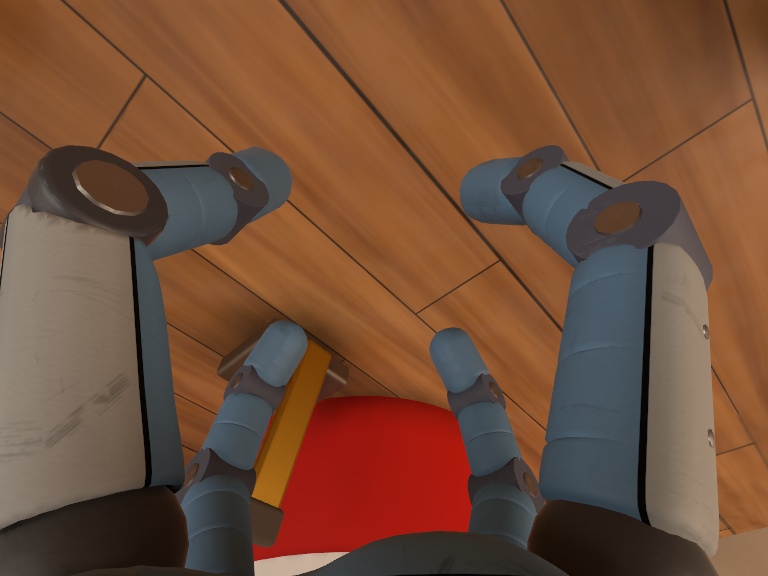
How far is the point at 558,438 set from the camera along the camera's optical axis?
5.1cm

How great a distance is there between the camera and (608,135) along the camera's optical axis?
10.07 inches

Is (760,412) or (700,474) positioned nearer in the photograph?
(700,474)

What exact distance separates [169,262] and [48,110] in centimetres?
12.3

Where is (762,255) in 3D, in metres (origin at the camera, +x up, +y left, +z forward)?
(0.026, -0.304, 0.312)

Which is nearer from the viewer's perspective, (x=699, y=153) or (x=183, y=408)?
(x=699, y=153)

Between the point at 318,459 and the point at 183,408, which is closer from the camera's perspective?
the point at 318,459

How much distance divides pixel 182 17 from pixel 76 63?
74 mm

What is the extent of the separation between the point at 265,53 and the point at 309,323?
216 mm

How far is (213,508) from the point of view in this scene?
104 mm

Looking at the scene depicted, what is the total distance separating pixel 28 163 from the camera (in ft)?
0.886

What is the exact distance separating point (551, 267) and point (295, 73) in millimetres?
238

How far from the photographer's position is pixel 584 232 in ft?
0.224

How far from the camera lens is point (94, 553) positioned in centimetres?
3.7

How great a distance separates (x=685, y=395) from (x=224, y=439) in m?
0.124

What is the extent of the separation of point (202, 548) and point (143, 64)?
26.1cm

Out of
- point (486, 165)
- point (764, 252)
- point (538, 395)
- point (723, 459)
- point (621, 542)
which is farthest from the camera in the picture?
point (723, 459)

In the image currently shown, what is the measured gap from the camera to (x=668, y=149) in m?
0.261

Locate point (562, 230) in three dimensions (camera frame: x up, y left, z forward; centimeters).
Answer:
(1.1, -3.5, 7.6)

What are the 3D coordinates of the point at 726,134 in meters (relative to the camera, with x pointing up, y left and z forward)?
(0.101, -0.225, 0.255)

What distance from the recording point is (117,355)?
47 millimetres

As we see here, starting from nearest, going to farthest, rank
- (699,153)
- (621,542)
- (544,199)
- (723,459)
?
(621,542) → (544,199) → (699,153) → (723,459)

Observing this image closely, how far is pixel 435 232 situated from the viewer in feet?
0.988
